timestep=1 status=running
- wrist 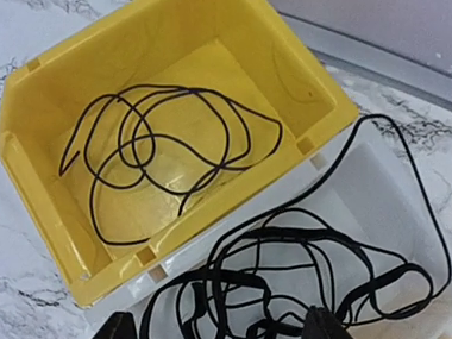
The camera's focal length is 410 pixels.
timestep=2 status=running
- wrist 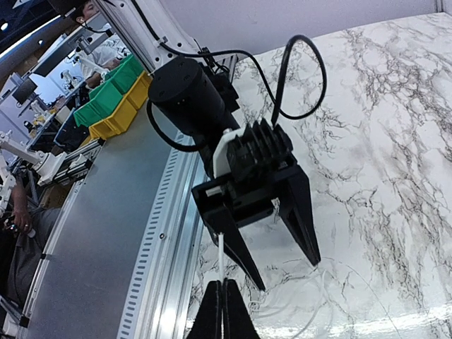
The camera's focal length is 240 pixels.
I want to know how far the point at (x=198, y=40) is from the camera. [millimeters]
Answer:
721 mm.
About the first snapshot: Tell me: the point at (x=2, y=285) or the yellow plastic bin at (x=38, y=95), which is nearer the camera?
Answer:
The nearer one is the yellow plastic bin at (x=38, y=95).
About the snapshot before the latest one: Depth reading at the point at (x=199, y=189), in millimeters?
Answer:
That's 258 mm.
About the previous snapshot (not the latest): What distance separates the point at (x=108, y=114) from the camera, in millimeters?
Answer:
About 263 mm.
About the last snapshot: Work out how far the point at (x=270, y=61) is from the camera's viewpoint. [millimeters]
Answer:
Looks like 606 mm.
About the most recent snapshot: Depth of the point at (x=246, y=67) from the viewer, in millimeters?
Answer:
I'd estimate 642 mm.
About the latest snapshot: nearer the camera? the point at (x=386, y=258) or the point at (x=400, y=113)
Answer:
It's the point at (x=386, y=258).
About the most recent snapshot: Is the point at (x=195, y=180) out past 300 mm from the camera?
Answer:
yep
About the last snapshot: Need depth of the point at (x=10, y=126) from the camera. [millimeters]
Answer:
2626 mm from the camera.
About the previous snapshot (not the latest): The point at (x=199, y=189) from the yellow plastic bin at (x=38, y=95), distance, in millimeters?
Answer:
Looks like 113 mm.
